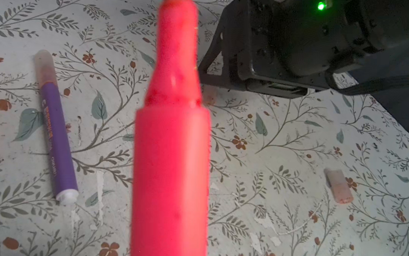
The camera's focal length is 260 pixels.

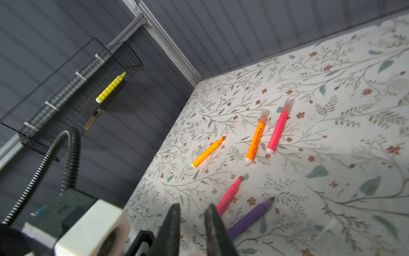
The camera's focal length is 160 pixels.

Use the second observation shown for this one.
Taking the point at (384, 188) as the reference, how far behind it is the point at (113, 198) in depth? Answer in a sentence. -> The depth gap between the point at (384, 188) and the farther point at (113, 198) is 0.380m.
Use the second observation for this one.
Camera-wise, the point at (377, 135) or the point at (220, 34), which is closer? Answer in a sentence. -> Of the point at (377, 135) and the point at (220, 34), nearest the camera position is the point at (377, 135).
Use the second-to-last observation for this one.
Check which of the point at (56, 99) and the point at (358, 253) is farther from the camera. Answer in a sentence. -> Comparing how far the point at (56, 99) and the point at (358, 253) are from the camera, the farther is the point at (358, 253).
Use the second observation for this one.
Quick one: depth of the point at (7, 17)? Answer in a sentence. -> The point at (7, 17) has a depth from the camera of 0.416m.
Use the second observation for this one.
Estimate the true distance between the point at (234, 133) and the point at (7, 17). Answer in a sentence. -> The Euclidean distance from the point at (234, 133) to the point at (7, 17) measures 0.724m.
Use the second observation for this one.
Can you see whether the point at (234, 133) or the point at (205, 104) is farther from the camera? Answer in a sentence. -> Measured from the camera, the farther of the point at (234, 133) and the point at (205, 104) is the point at (205, 104).
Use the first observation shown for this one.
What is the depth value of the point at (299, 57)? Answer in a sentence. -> Looking through the camera, the point at (299, 57) is about 0.211m away.
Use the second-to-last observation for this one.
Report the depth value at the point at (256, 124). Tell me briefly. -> The point at (256, 124) is at a depth of 0.330m.
